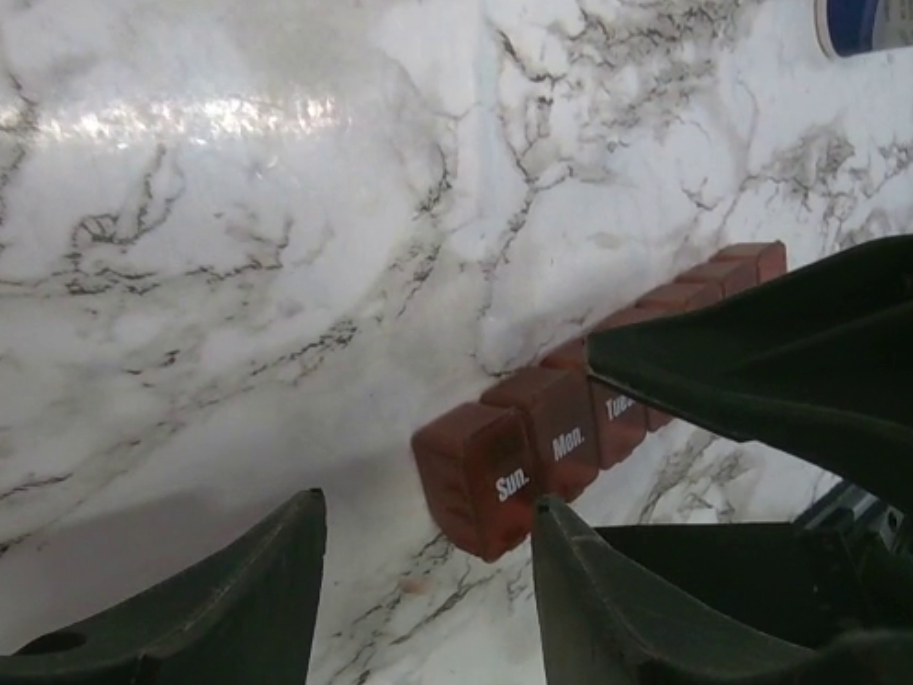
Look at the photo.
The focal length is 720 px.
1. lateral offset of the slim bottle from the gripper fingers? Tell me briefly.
7.6 inches to the right or so.
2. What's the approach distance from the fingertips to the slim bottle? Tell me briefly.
10.5 inches in the pointing direction.
